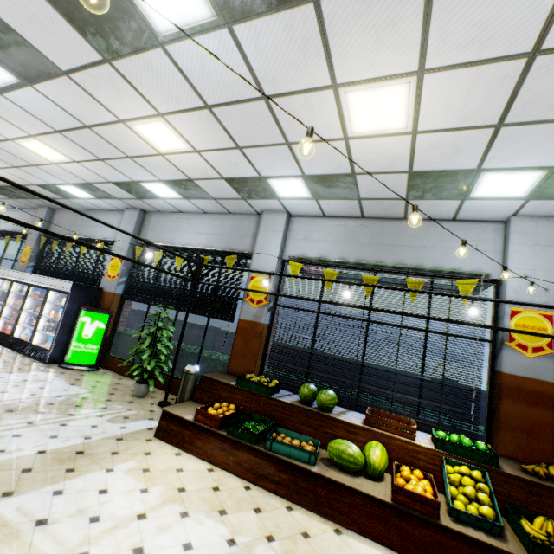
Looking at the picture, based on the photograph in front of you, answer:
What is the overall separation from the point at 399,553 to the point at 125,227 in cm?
976

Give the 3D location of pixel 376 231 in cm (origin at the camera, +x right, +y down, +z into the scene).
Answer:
(222, -101, 614)

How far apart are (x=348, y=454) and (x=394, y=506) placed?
2.38 ft

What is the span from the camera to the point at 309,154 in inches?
175

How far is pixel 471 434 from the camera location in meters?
4.91

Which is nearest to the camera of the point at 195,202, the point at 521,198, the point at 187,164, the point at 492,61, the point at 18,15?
the point at 492,61

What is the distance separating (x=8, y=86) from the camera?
14.0 ft

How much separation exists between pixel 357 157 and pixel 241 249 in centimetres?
394

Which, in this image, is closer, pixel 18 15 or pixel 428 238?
pixel 18 15

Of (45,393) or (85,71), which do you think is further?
(45,393)

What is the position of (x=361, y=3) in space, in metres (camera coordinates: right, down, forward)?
(0.71, -2.30, 2.33)

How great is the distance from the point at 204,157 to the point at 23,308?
7969 mm

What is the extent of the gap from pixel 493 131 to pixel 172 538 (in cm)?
569

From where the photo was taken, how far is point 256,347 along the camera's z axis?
630cm

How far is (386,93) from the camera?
311 centimetres

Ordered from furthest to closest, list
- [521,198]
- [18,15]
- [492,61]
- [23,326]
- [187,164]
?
[23,326] → [187,164] → [521,198] → [18,15] → [492,61]

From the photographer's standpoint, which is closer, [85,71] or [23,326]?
[85,71]

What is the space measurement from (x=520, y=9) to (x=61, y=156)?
26.3 feet

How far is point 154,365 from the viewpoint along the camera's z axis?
6180mm

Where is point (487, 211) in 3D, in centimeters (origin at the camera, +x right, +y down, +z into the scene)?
(385, -119, 506)

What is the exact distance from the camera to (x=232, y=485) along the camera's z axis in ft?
12.5

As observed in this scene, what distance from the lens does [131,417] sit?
17.3 ft

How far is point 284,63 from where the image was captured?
3002 millimetres
